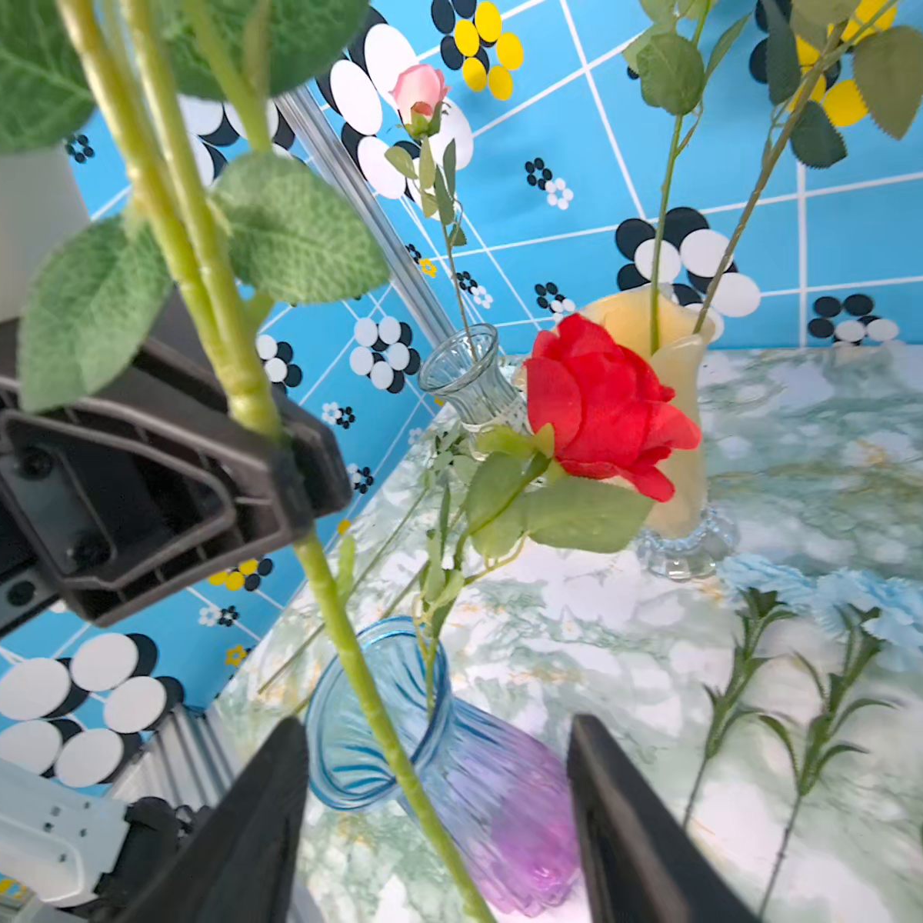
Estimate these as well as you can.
To bring the tool in line with the vase near <495, 783>, nudge it right.
Along the tool axis, the vase near <495, 783> sits beyond the tool tip by 14 cm.
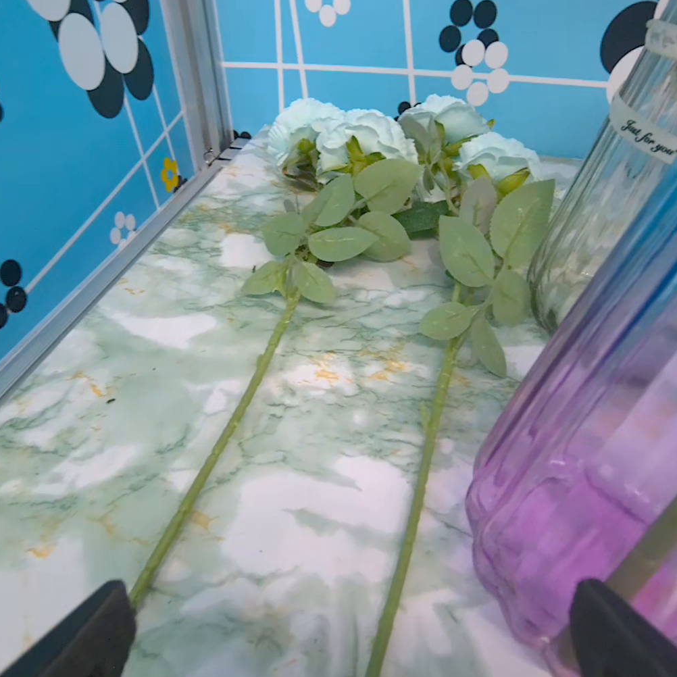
To bring the tool in line with the green stem near <142, 586>, nudge it left.
Along the tool axis, the green stem near <142, 586> sits beyond the tool tip by 5 cm.
